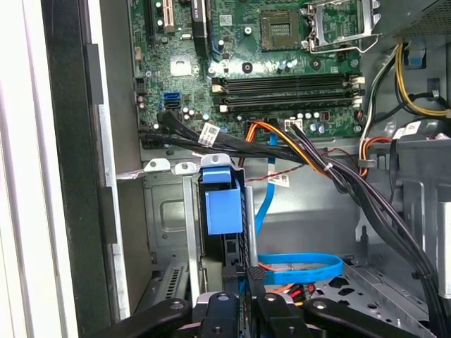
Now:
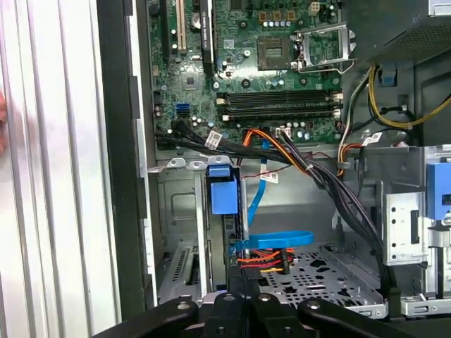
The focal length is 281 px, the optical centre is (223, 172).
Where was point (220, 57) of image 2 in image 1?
[215, 36]
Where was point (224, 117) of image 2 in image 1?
[221, 107]
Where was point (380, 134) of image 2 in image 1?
[418, 123]
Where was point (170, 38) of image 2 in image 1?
[154, 13]
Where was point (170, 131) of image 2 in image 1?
[156, 126]
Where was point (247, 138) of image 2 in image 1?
[251, 132]
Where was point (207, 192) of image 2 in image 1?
[200, 203]
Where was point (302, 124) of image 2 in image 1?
[316, 115]
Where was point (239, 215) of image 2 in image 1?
[244, 233]
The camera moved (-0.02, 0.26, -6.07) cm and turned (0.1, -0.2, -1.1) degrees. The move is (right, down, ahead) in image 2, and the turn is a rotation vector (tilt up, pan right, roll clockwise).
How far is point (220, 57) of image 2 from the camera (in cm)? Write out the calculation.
In image 1: (215, 36)
Lens distortion: small
Without the rotation = (215, 36) rotated by (-0.1, 0.2, 1.1) degrees = (219, 36)
Shift in y = 36 − 57 = -21 px
Pixels from centre = 36 − 172 = -136 px
Depth = (focal length × move down − pixels from centre × move ahead) ÷ shift = (281 × 0.26 − (-136) × (-6.07)) ÷ (-21) = (73.06 − 825.52) ÷ (-21) = -752.46 ÷ (-21) = 35.8 cm
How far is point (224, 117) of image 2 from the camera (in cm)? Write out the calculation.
In image 1: (221, 107)
Lens distortion: small
Without the rotation = (221, 107) rotated by (-0.1, 0.2, 1.1) degrees = (223, 108)
Shift in y = 108 − 117 = -9 px, too small to triangulate
Depth ≈ 34.3 cm
